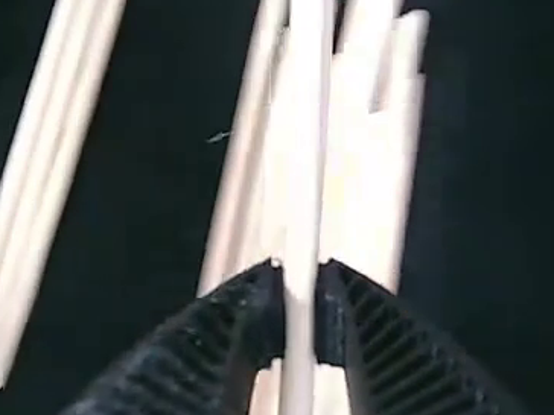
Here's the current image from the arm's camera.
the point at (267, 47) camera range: 21 cm
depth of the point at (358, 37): 21 cm
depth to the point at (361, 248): 21 cm
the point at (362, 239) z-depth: 21 cm
